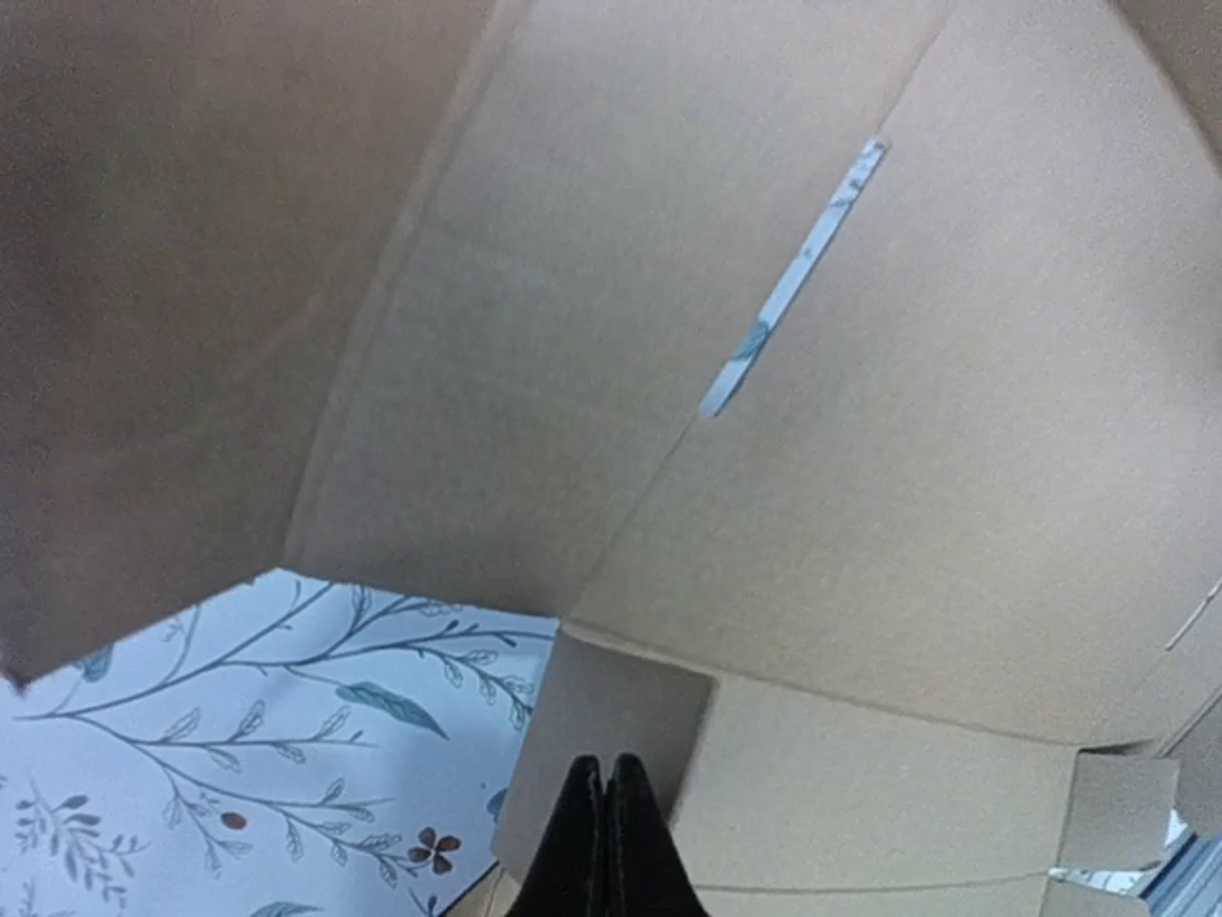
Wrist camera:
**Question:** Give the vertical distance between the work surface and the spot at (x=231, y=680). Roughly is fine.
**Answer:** 0cm

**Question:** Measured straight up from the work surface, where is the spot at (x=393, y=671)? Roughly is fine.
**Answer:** 0cm

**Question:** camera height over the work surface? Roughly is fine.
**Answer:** 20cm

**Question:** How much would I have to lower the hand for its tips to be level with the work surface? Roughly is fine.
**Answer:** 10cm

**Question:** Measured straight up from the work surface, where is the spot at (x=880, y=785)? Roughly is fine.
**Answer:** 2cm

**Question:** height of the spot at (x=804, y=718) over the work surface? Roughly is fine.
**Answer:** 3cm

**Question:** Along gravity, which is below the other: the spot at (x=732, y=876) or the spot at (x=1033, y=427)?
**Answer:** the spot at (x=732, y=876)

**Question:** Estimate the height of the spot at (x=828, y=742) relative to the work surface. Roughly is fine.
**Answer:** 3cm

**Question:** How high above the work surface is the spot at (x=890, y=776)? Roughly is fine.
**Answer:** 2cm

